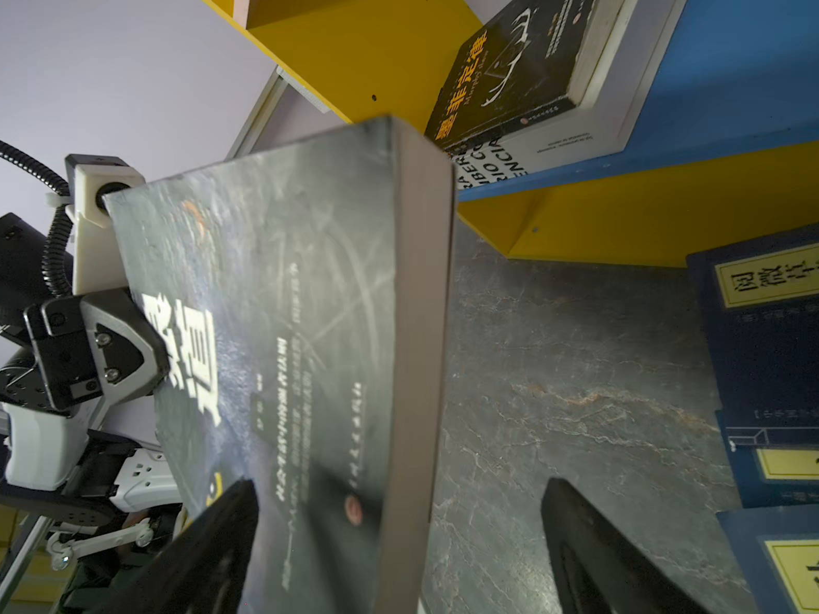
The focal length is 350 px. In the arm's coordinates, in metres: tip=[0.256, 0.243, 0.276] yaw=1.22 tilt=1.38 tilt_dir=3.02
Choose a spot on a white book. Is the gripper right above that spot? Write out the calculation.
White book: pixel (541, 145)
Going straight down, the gripper lands at: (393, 499)
Error right in the picture ≈ 0.070 m
Error up in the picture ≈ 0.243 m
Picture right, in the arm's axes = (cos(yaw), sin(yaw)) = (cos(1.22), sin(1.22)) = (0.344, 0.939)
Picture up, in the arm's axes = (-sin(yaw), cos(yaw)) = (-0.939, 0.344)
Move = error right · picture right + error up · picture up = 0.070 · (0.344, 0.939) + 0.243 · (-0.939, 0.344) = (-0.204, 0.149) m
Target = tip + move = (0.256, 0.243) + (-0.204, 0.149) = (0.052, 0.392) m
Distance to move = √((-0.204)² + 0.149²) = 0.253 m
Lined up (within 0.02 m)? 0.253 ≥ 0.02, so no
